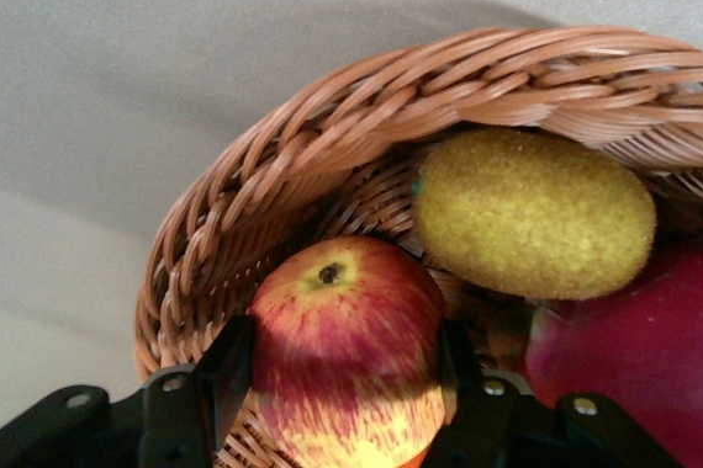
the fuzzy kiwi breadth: 43 millimetres
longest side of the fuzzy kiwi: 63 millimetres
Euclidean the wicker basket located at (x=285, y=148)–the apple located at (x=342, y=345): 58 millimetres
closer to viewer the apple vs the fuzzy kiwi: the fuzzy kiwi
